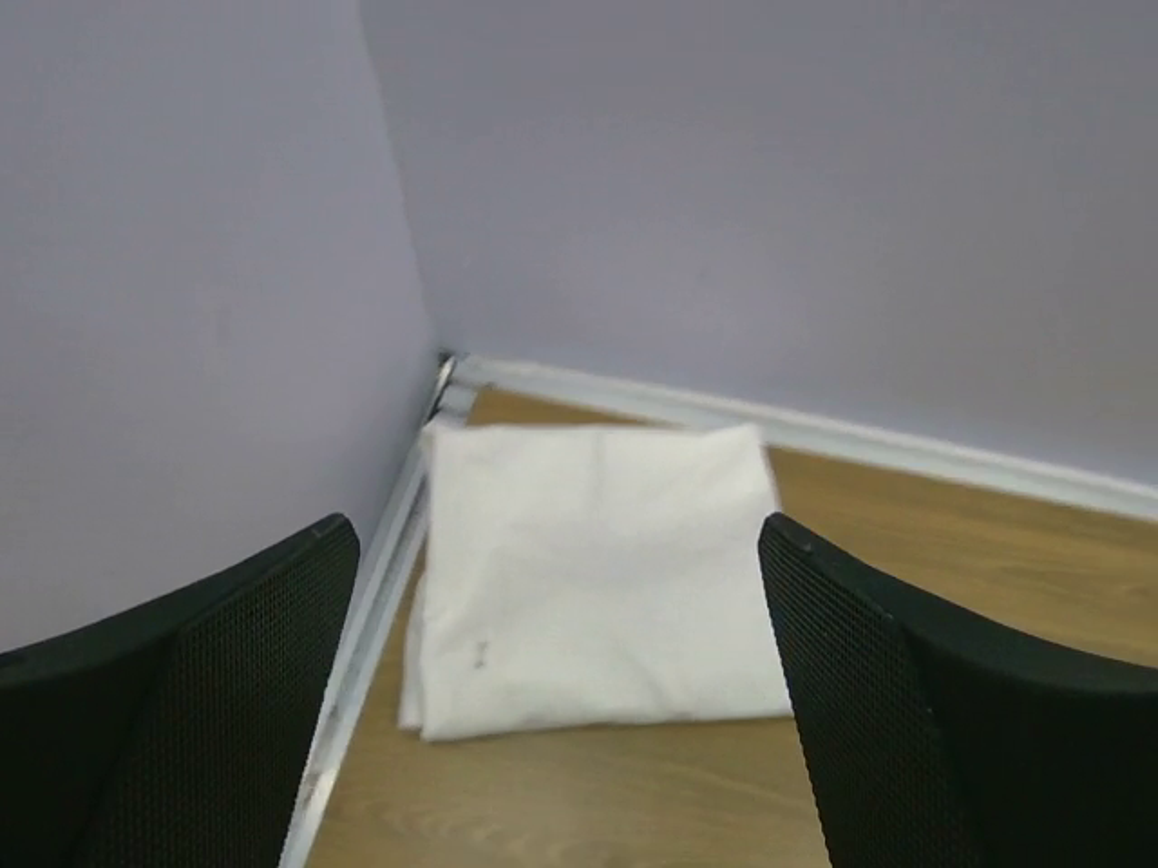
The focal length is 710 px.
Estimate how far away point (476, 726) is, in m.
0.436
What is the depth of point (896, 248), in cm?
43.7
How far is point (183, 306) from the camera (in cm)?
30.4
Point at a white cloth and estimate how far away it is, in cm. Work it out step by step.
Location: (588, 592)
Endpoints: (595, 427), (595, 722)
Apparent size = 722 - 427 = 295 px
True size ~ 21.9 cm
Distance from the camera = focal length * true size / apparent size = 710 * 21.9 / 295 = 52.7 cm
